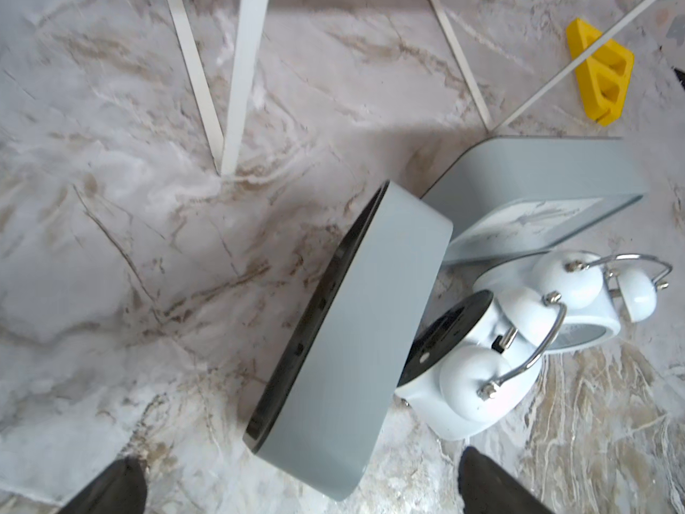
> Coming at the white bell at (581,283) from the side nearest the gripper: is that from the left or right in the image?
Left.
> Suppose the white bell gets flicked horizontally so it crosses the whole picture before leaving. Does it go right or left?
Left.
